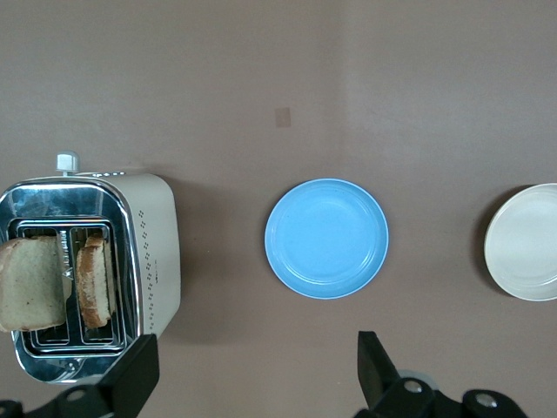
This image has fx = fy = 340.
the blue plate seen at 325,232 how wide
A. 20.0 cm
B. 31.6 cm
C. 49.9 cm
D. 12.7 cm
A. 20.0 cm
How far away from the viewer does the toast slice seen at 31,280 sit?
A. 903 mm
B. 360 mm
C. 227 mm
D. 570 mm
B. 360 mm
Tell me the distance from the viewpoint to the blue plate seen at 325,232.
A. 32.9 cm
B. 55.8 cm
B. 55.8 cm
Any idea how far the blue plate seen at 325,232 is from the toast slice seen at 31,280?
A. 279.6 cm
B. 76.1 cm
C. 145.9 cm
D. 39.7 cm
D. 39.7 cm
